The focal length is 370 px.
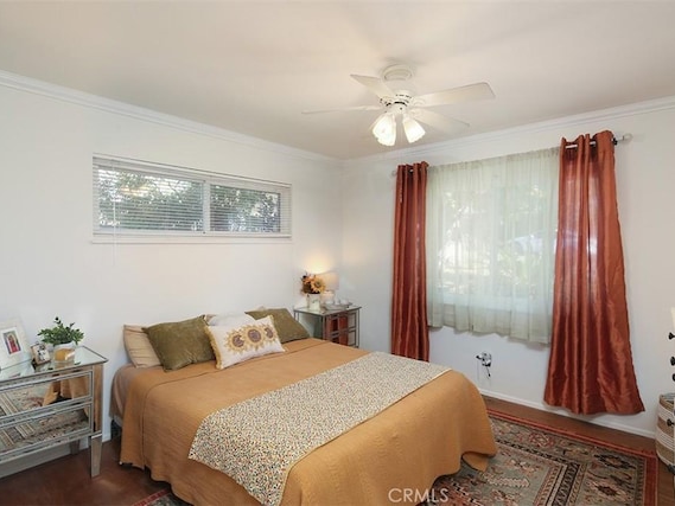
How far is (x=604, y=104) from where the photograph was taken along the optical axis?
2.70m

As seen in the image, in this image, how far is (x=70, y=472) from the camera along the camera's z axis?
2.38 metres

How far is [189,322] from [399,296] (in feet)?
6.81

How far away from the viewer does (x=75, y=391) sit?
7.40 ft

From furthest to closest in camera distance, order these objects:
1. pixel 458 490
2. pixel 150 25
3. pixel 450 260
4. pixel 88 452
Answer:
1. pixel 450 260
2. pixel 88 452
3. pixel 458 490
4. pixel 150 25

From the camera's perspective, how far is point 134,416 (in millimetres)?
2353

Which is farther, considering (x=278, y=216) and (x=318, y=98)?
(x=278, y=216)

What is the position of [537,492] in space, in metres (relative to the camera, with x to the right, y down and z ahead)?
(1.15, 1.37, 2.12)

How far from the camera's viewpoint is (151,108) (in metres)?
2.86

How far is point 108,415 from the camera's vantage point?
2.78 meters

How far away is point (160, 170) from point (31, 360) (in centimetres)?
158

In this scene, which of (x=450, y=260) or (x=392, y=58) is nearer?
(x=392, y=58)

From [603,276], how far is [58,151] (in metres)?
3.96

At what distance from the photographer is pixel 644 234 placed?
271 centimetres

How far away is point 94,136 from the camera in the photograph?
267 cm

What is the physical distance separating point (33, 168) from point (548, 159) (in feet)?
12.3

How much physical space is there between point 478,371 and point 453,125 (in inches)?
95.8

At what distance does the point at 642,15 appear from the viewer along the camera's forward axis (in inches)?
65.2

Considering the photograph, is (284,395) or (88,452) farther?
(88,452)

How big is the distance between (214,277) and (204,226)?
46 centimetres

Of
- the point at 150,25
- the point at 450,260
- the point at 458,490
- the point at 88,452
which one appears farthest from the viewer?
the point at 450,260

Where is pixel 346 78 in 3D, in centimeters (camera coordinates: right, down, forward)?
(6, -106, 229)

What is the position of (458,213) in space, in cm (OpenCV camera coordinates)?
(118, -38, 361)
